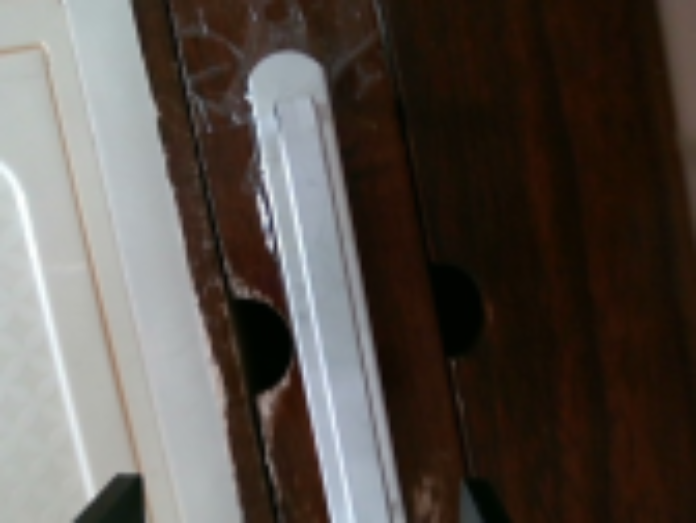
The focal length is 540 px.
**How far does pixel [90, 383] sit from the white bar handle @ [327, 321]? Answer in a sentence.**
That's roughly 109 mm.

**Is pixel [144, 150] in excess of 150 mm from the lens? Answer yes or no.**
yes

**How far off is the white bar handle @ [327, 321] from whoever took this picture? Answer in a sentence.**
It's roughly 201 mm from the lens.

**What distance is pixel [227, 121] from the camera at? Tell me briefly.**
Maybe 212 mm.

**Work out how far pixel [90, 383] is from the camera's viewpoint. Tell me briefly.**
About 224 mm.

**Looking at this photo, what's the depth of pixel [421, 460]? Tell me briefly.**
221 mm from the camera.

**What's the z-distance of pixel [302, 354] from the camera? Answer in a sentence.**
That's 205 mm.

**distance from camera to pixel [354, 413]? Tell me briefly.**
Around 203 mm.

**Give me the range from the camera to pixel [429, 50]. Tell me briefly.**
219 mm, roughly.

